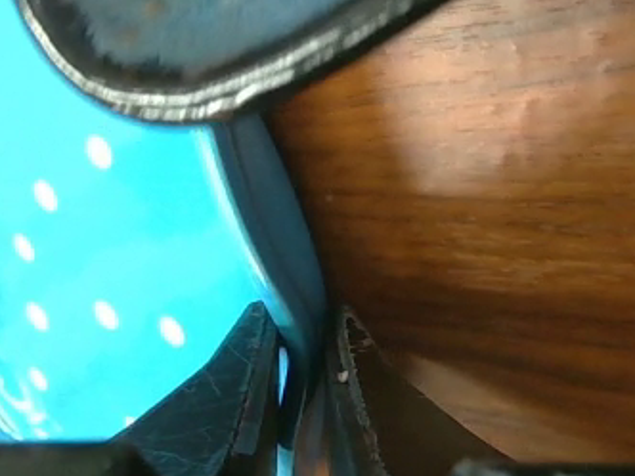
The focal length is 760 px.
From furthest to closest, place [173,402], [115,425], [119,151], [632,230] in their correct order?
[115,425] > [119,151] > [632,230] > [173,402]

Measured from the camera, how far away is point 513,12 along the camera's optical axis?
0.11 meters

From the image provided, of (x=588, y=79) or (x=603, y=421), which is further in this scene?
(x=603, y=421)

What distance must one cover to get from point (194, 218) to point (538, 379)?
0.247 ft

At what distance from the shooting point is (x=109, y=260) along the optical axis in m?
0.18

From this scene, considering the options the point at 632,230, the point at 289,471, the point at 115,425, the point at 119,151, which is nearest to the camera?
the point at 632,230

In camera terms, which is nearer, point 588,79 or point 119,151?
point 588,79

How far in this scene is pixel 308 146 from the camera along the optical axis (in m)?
0.14

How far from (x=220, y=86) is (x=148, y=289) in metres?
0.13

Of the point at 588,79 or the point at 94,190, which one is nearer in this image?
the point at 588,79

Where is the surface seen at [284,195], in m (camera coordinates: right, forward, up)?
(-0.006, 0.141, 0.008)

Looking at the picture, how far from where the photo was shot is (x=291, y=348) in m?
0.13

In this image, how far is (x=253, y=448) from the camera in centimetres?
8.5

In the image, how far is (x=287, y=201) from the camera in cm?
14.2

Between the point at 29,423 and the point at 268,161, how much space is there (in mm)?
155

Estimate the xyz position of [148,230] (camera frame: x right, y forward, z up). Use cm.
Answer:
(-3.8, 16.8, 0.2)

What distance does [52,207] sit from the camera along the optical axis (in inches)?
7.29

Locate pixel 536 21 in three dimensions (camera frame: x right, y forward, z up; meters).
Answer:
(0.033, 0.112, 0.032)

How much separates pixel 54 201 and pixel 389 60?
3.81 inches

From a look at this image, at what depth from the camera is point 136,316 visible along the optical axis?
186mm

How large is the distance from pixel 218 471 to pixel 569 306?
0.08m

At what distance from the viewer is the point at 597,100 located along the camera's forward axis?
112 mm

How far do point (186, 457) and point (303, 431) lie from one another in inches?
2.57
